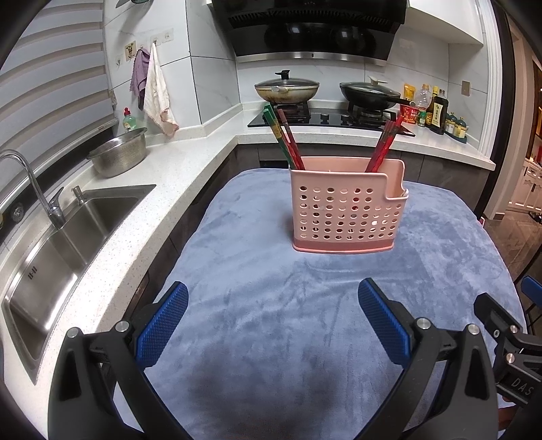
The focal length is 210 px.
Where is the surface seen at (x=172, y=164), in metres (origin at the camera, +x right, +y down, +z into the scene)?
(-0.310, -0.174, 0.587)

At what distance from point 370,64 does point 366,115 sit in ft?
1.44

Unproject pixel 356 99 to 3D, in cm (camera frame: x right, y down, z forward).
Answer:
(40.8, -57.8, 82.3)

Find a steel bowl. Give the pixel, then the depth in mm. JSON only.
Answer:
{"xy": [119, 157], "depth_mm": 559}

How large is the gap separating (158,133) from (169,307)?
3.085ft

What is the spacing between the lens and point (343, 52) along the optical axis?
0.84 meters

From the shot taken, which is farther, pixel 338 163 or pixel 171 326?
pixel 338 163

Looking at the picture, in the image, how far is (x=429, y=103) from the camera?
2.758 feet

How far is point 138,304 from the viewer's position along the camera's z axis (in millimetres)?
282

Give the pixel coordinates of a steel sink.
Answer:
[68,230]

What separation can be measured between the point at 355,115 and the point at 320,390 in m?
1.09

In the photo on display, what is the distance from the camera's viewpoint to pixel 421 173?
732mm

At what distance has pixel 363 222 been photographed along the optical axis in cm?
29.9

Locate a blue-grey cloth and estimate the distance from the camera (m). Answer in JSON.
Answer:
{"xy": [271, 305], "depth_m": 0.271}

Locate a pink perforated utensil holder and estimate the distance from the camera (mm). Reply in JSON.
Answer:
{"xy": [346, 217], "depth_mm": 295}

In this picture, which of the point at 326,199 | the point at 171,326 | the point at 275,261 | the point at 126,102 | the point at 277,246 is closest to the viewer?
the point at 171,326

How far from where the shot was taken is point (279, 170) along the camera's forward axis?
0.59 m

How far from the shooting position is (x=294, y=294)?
0.28 meters

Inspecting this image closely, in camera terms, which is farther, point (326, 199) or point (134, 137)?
point (134, 137)

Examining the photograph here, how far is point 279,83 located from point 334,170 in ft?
2.44

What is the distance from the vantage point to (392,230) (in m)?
0.31
